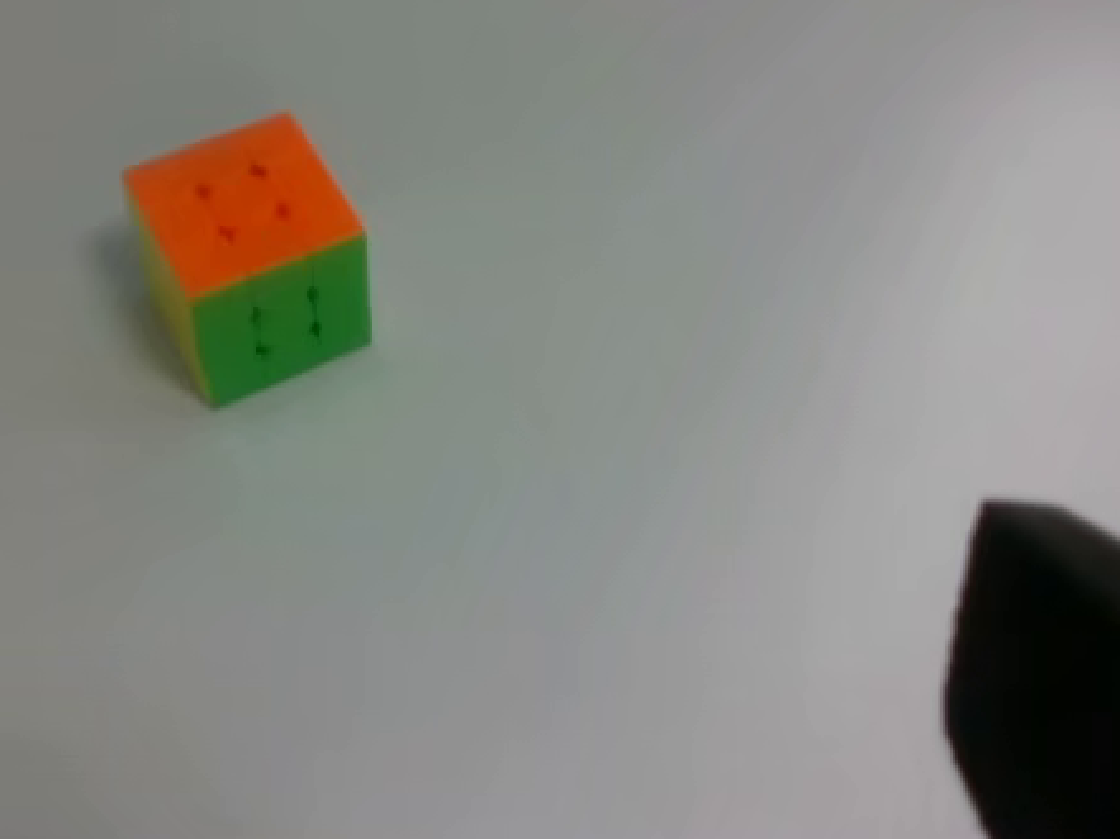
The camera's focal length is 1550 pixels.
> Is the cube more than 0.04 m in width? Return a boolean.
true
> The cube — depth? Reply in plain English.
Roughly 0.436 m from the viewpoint.
